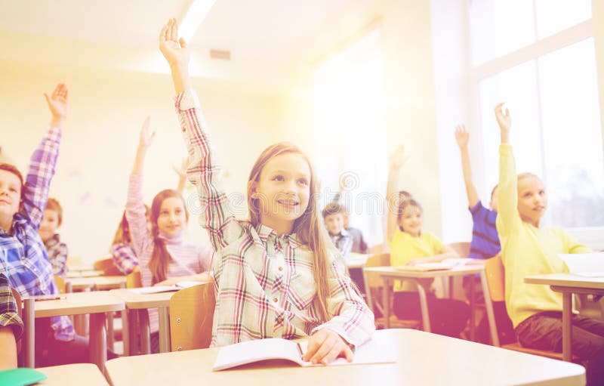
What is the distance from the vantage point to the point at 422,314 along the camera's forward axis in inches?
113

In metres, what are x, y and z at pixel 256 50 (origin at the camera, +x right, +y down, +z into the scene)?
(-0.58, -1.82, 6.64)

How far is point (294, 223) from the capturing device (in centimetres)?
140

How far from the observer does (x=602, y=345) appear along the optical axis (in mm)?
1992

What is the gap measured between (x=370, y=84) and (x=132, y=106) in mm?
3162

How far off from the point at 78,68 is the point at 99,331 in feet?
16.4

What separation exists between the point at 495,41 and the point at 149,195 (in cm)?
455

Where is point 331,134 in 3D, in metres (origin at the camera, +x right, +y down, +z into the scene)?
(0.38, -0.74, 6.56)

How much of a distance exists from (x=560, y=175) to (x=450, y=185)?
0.96m

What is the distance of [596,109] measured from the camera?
3447mm

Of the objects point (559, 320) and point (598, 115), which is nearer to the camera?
point (559, 320)

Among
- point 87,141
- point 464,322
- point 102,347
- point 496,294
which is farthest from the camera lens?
point 87,141

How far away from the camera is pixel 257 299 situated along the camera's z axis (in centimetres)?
119

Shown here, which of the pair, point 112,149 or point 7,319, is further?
point 112,149

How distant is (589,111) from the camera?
350 cm

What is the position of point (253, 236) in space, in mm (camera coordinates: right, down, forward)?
(-120, 106, 1279)

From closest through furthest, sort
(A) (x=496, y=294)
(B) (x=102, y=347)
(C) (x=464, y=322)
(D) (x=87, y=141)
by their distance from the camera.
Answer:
1. (B) (x=102, y=347)
2. (A) (x=496, y=294)
3. (C) (x=464, y=322)
4. (D) (x=87, y=141)

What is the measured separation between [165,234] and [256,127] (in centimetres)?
491

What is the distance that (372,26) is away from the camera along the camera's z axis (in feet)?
17.4

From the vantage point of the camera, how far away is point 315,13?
5.70 metres

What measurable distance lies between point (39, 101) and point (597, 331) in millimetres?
6229

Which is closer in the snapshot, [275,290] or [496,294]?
[275,290]

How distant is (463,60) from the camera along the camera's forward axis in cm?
466
